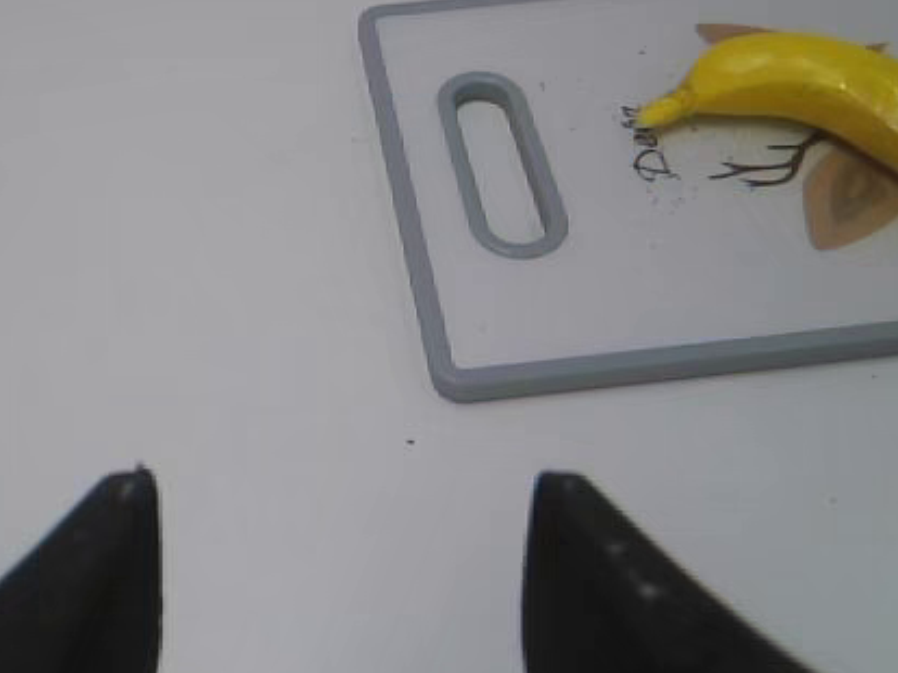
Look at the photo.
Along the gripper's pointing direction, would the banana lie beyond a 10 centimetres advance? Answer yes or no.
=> Yes.
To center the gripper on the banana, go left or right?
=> Right.
